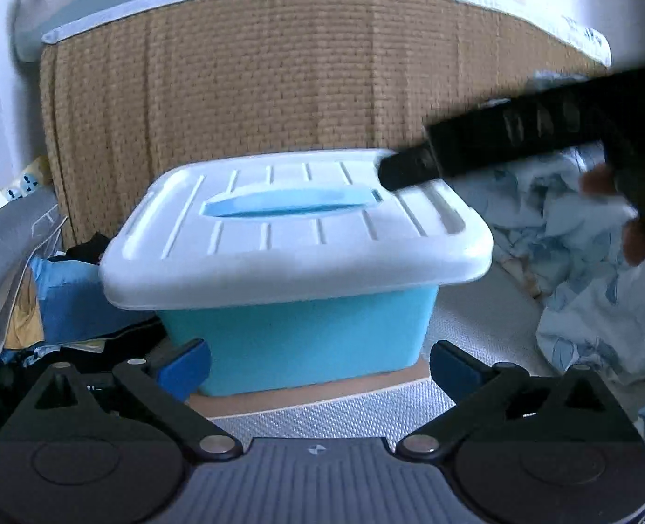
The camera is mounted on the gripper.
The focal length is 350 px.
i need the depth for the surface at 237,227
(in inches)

The depth is 8.8 in.

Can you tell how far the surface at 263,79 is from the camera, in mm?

Close to 437 mm.

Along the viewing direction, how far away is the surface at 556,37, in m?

Estimated at 0.459 m.

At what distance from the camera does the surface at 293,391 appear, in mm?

Around 295 mm.

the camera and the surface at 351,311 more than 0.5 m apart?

no

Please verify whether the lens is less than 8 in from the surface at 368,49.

no

